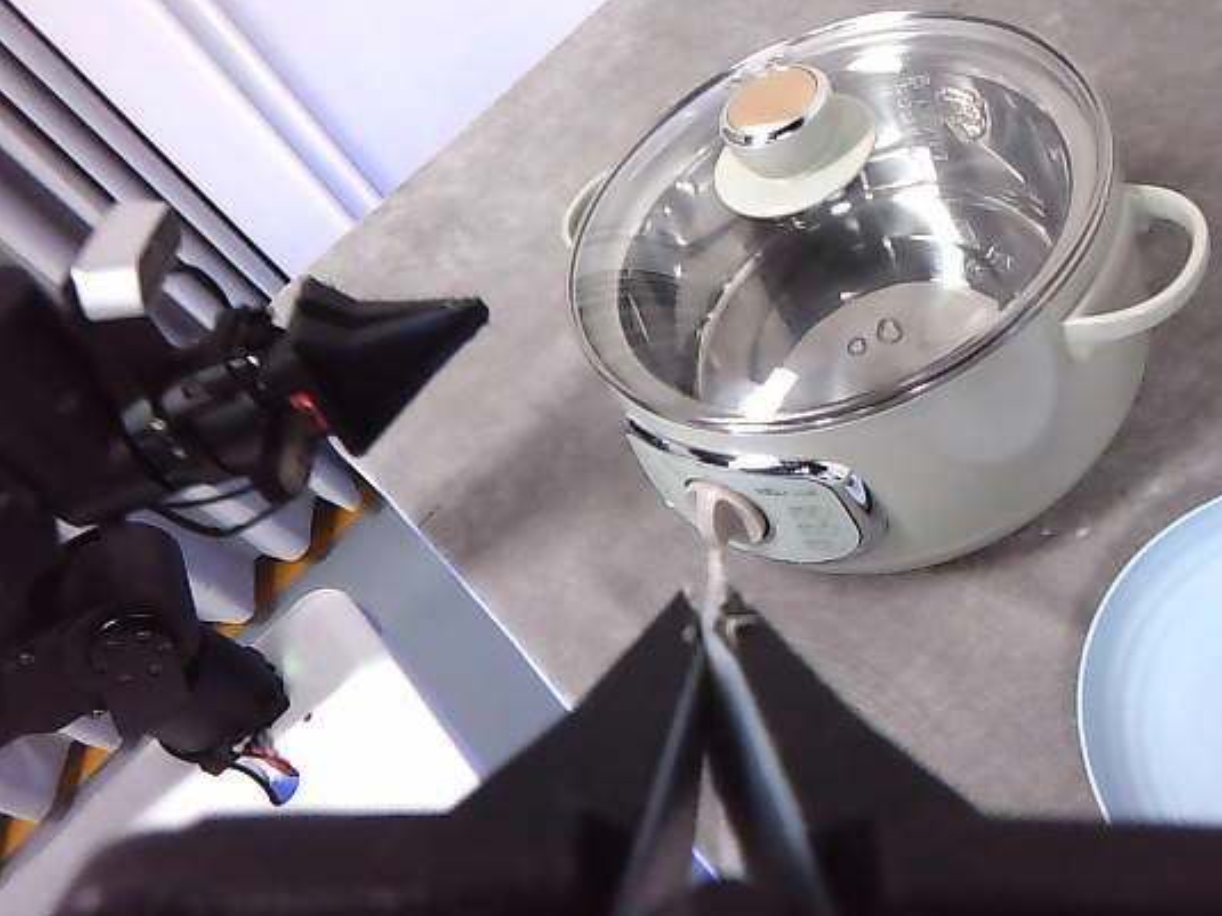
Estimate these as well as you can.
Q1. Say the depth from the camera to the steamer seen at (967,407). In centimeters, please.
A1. about 37.9 centimeters

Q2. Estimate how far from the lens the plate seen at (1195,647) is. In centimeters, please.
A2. about 40.5 centimeters

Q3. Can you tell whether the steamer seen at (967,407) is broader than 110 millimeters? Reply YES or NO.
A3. YES

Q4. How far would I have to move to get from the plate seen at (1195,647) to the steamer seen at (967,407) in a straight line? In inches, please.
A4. about 5.4 inches

